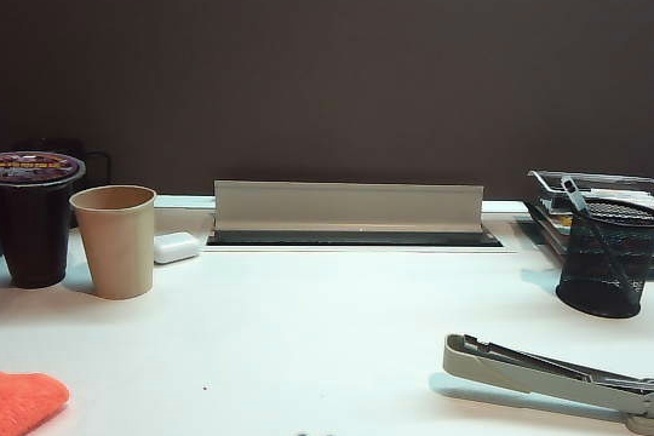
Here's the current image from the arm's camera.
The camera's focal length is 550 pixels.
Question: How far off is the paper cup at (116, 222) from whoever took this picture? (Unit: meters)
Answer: 0.485

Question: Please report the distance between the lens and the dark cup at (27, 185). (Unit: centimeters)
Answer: 47.4

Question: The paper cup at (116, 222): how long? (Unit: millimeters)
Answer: 109

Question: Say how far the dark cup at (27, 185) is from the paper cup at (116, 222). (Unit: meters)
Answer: 0.078

